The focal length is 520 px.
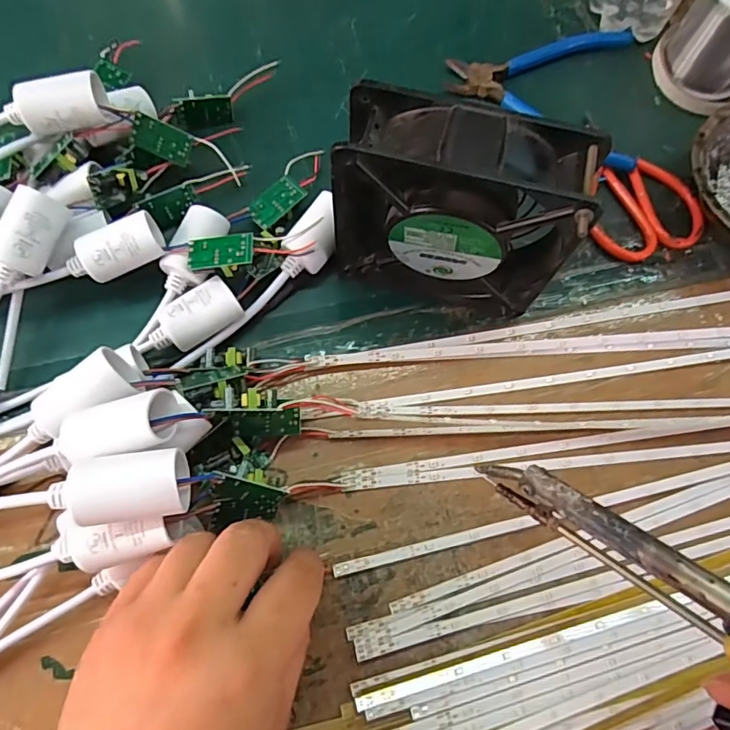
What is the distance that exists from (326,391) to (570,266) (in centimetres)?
18.0

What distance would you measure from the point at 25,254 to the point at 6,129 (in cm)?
9.8

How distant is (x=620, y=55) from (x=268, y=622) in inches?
18.22

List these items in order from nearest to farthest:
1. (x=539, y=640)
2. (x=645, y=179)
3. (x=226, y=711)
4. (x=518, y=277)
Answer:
(x=226, y=711)
(x=539, y=640)
(x=518, y=277)
(x=645, y=179)

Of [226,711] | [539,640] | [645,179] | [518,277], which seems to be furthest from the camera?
[645,179]

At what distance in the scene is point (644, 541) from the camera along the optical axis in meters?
0.197

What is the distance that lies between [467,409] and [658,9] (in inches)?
14.26

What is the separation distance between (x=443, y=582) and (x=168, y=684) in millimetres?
146

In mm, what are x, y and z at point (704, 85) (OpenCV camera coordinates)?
(259, -213, 394)

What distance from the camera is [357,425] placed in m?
0.298

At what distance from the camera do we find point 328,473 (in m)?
0.291

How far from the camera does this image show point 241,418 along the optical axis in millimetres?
279

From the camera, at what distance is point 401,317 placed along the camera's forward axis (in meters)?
0.325

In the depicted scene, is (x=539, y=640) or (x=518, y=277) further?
(x=518, y=277)

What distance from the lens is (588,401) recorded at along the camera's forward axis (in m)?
0.310

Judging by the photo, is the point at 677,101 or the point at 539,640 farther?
the point at 677,101

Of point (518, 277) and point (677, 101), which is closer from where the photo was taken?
point (518, 277)

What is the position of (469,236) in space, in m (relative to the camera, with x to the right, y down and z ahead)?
(0.052, -0.064, 0.256)

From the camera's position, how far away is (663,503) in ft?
0.951

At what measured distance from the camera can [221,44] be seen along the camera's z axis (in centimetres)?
39.6

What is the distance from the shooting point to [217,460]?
273mm

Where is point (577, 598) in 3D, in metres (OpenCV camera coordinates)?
(0.111, 0.122, 0.272)

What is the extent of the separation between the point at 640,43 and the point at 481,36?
125 mm
